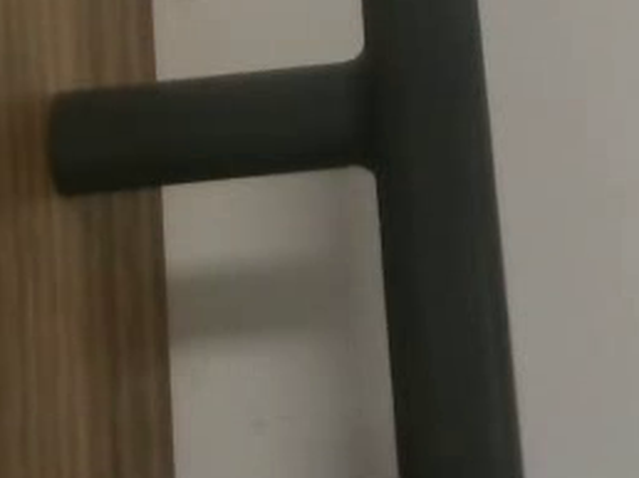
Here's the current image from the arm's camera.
the point at 179,50 or the point at 449,43 farther away: the point at 179,50
closer to viewer the point at 442,395 vs the point at 295,221: the point at 442,395
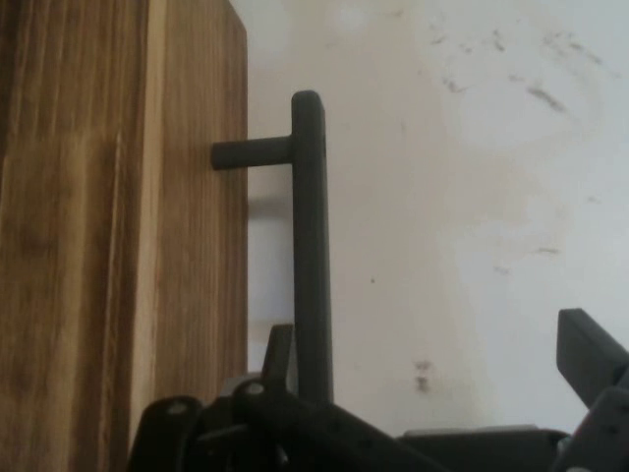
the point at 384,163 or the point at 68,81 farther away: the point at 384,163
closer to viewer the point at 366,396 vs the point at 103,424: the point at 103,424
